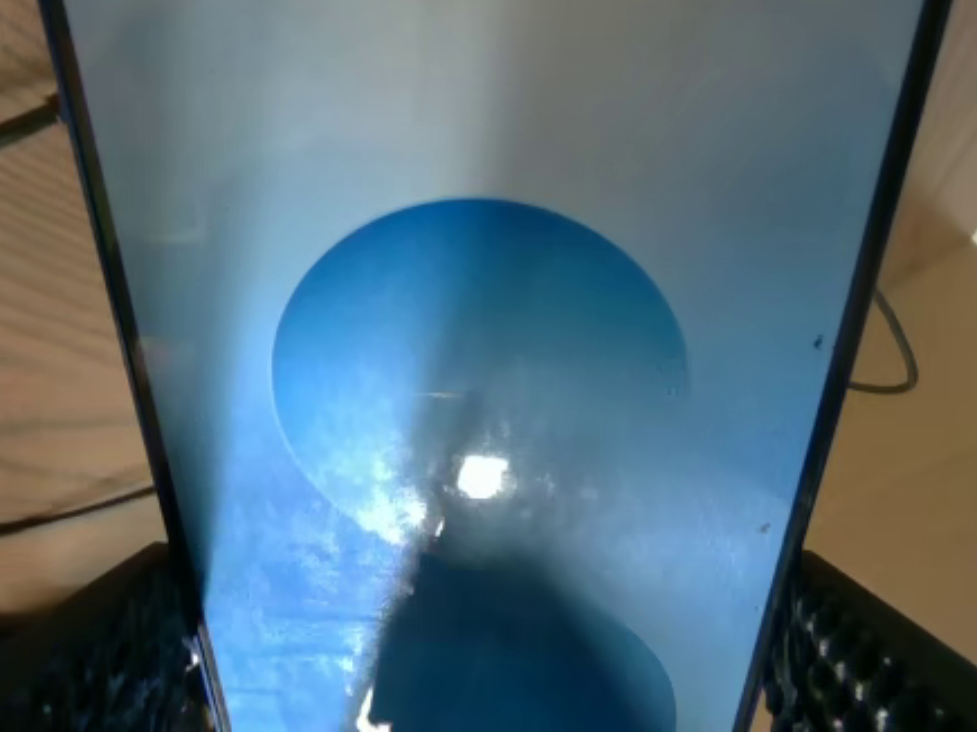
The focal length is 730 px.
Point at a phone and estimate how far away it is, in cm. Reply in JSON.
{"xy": [495, 158], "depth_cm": 6.6}
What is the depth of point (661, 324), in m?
0.073
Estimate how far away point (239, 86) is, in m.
0.065
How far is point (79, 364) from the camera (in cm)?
24.7
